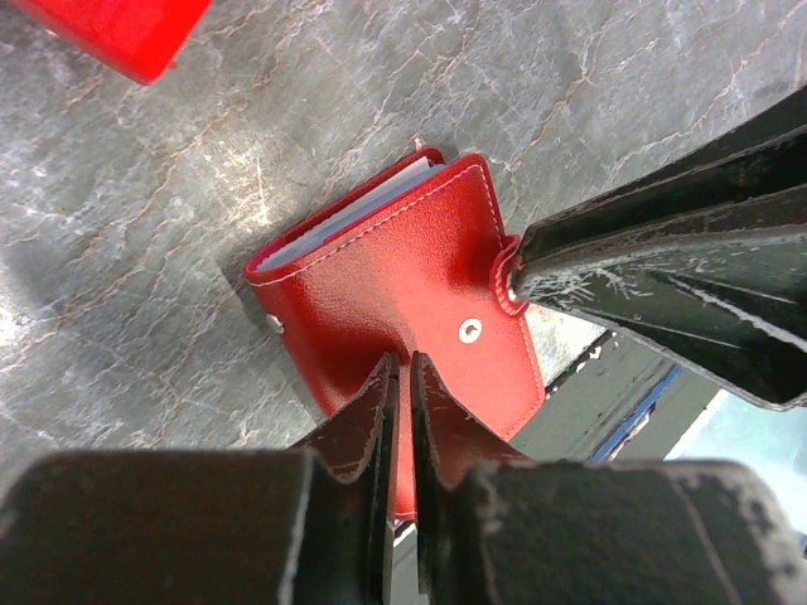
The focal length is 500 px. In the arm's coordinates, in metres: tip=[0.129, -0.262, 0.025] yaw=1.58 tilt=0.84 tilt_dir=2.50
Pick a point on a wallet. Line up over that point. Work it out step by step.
Wallet: pixel (399, 270)
Going straight down, the gripper lands at: (373, 352)
Error right in the image ≈ -0.003 m
Error up in the image ≈ 0.030 m
Image right, in the arm's axes = (cos(yaw), sin(yaw)) = (cos(1.58), sin(1.58)) = (-0.009, 1.000)
Image up, in the arm's axes = (-sin(yaw), cos(yaw)) = (-1.000, -0.009)
Move = error right * image right + error up * image up = -0.003 * (-0.009, 1.000) + 0.030 * (-1.000, -0.009) = (-0.030, -0.003) m
New position = tip + move = (0.129, -0.262) + (-0.030, -0.003) = (0.099, -0.265) m
Length of the move = sqrt((-0.030)^2 + (-0.003)^2) = 0.030 m
Lined up to begin with (within 0.02 m)? 0.030 >= 0.02, so no
